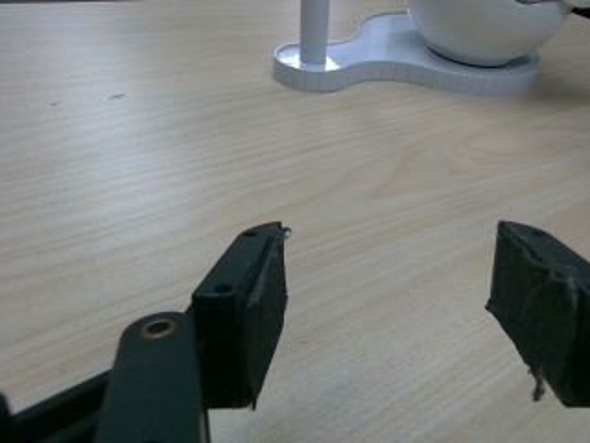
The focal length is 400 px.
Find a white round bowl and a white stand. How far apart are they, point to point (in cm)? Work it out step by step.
White round bowl: at (480, 32), depth ~ 29.1 cm
White stand: at (386, 54), depth ~ 31.9 cm
Gap in the image plane ~ 6.7 cm
Depth gap = 31.9 - 29.1 = 2.8 cm
Total distance = sqrt(gap in the image plane**2 + depth gap**2) = sqrt(6.7**2 + 2.8**2) = 7.3 cm
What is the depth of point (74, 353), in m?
0.127
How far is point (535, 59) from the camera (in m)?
0.354
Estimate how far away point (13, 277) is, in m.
0.144
